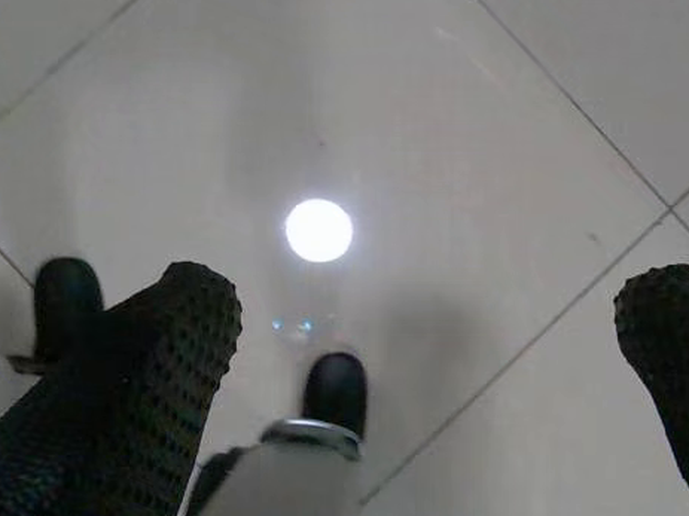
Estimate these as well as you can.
(1) Distance of the spot at <262, 244> from the lens? [inches] Round it. Say it as you would aloud.
Solution: Twenty-five inches.
(2) From the camera, how far is the spot at <167, 30>? [inches] Round it. Say it as you would aloud.
Solution: Twenty-five inches.
(3) For this image, determine the depth of the spot at <402, 9>. [inches] Round it. Say it as you would aloud.
Solution: Twenty-five inches.
